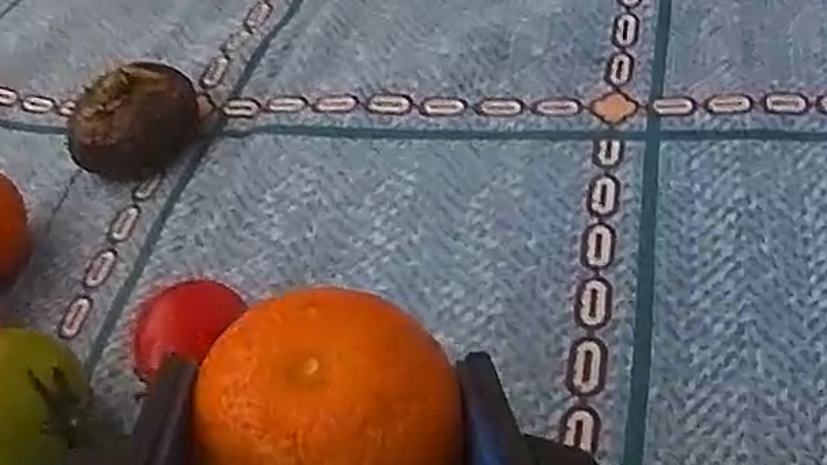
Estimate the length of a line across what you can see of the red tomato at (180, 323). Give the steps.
Physical span: about 2.7 cm
Edges: (137, 374), (217, 281)
Apparent span = sqrt((217 - 137)^2 + (374 - 281)^2) = 123 px
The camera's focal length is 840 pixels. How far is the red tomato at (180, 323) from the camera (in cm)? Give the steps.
Depth = focal length * physical span / apparent span = 840 * 2.7 / 123 = 18.4 cm
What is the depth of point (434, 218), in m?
0.204
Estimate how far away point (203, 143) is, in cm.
24.7
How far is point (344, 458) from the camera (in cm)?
10.3
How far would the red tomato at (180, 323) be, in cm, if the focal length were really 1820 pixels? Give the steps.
Depth = focal length * physical span / apparent span = 1820 * 2.7 / 123 = 40.0 cm
